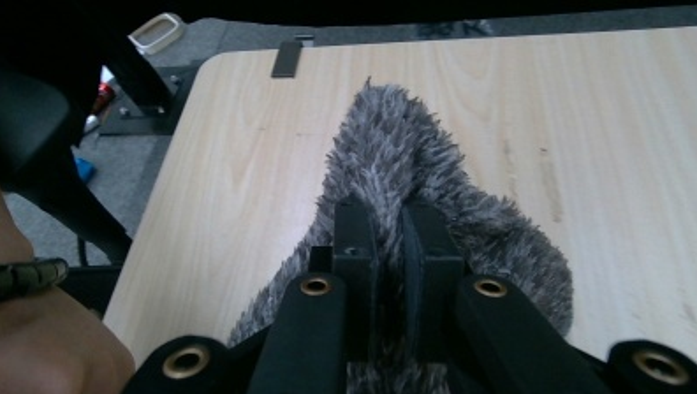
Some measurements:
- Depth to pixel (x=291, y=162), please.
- 11.4 in
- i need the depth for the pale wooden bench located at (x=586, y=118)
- 10.7 in
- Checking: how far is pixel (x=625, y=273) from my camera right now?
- 8.6 in
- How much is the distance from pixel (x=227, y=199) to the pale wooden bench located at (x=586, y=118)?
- 10.4 in
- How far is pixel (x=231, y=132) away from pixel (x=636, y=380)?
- 11.9 in
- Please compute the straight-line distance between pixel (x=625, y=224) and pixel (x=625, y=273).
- 1.3 in
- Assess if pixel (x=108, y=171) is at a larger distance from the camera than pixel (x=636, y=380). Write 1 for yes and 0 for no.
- 1
